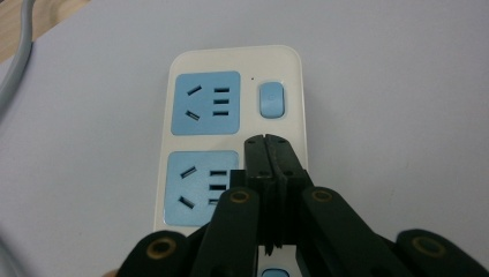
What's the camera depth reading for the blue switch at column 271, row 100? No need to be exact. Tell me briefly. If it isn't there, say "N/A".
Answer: 121 mm, roughly.
